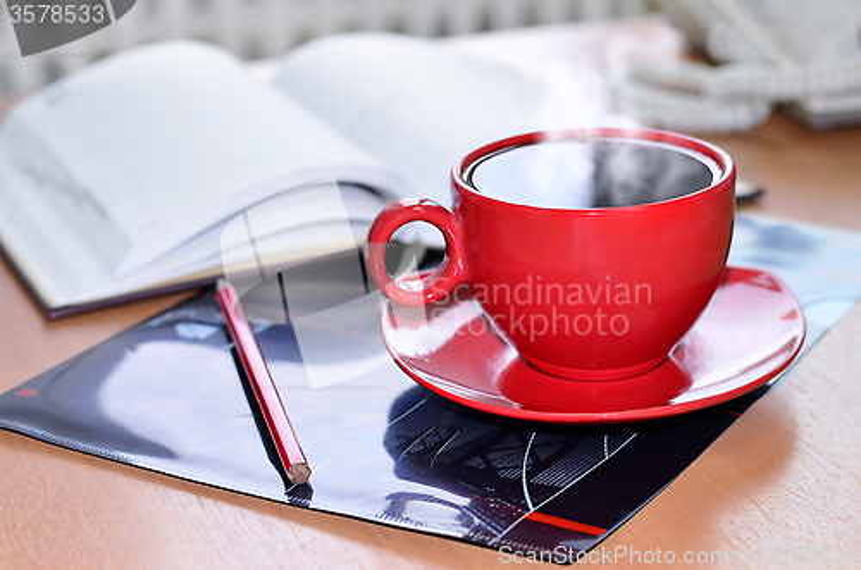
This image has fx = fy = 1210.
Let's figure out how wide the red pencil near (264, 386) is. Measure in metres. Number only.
0.007
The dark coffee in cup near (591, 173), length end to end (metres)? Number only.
0.087
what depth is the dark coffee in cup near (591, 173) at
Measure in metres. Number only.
0.427
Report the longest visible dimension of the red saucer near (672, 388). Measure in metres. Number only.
0.133
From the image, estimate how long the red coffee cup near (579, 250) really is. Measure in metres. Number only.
0.114
